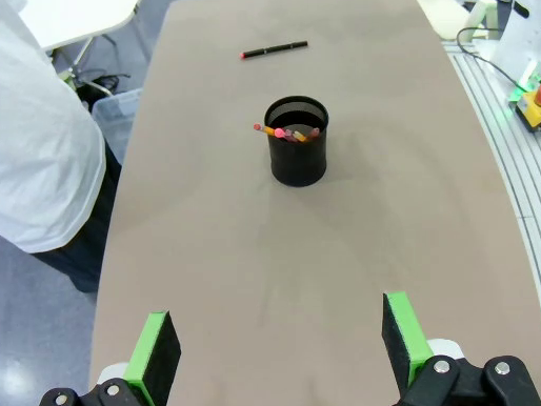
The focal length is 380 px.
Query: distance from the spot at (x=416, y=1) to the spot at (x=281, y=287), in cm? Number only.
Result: 73.6
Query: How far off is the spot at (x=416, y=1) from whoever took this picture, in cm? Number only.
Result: 77.1
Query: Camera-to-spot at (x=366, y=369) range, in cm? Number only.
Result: 40.5
